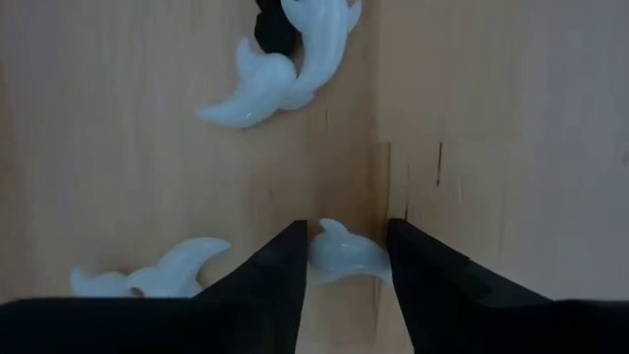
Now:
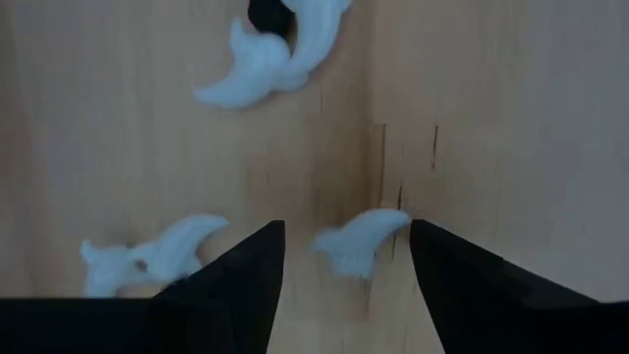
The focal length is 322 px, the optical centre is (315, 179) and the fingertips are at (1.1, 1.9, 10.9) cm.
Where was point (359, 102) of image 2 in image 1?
[364, 121]
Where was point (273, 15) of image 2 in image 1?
[281, 34]
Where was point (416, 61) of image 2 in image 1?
[421, 78]
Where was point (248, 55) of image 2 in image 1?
[254, 75]
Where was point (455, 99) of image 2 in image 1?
[460, 115]
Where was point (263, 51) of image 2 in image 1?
[270, 71]
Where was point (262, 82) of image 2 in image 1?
[267, 101]
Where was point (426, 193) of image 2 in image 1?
[432, 212]
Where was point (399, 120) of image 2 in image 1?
[404, 138]
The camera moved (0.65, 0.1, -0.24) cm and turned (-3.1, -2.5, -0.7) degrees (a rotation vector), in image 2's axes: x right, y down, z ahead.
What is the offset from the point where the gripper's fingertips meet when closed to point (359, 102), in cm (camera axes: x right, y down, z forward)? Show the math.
In image 1: (364, 121)
Lens distortion: small
Without the rotation = (364, 121) rotated by (3.1, 2.5, 0.7) degrees = (380, 103)
Disparity in x = 380 - 359 = 21 px
Pixels from centre = 380 - 315 = 65 px
Depth = (focal length · move right - pixels from centre · move ahead) / disparity = (322 · 0.65 - 65 · (-0.24)) / 21 = (209.3 - (-15.6)) / 21 = 224.9 / 21 = 10.7 cm
Right of the camera = (x - centre x) · depth / focal length = (359 - 315) · 10.7 / 322 = 1.5 cm
Down from the camera = (y - centre y) · depth / focal length = (102 - 179) · 10.7 / 322 = -2.6 cm
Offset = (right, down, depth) - fingertips = (1.5, -2.6, 10.7) - (1.1, 1.9, 10.9) = (0.4, -4.5, -0.2) cm
Between the fingers? no
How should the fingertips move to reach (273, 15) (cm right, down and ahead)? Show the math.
In image 1: (281, 34)
Lens distortion: small
Without the rotation = (281, 34) rotated by (3.1, 2.5, 0.7) degrees = (296, 13)
Disparity in x = 296 - 273 = 23 px
Pixels from centre = 296 - 315 = -19 px
Depth = (focal length · move right - pixels from centre · move ahead) / disparity = (322 · 0.65 - (-19) · (-0.24)) / 23 = (209.3 - 4.56) / 23 = 204.74 / 23 = 8.9 cm
Right of the camera = (x - centre x) · depth / focal length = (273 - 315) · 8.9 / 322 = -1.2 cm
Down from the camera = (y - centre y) · depth / focal length = (15 - 179) · 8.9 / 322 = -4.5 cm
Offset = (right, down, depth) - fingertips = (-1.2, -4.5, 8.9) - (1.1, 1.9, 10.9) = (-2.3, -6.4, -2.0) cm
Between the fingers? no
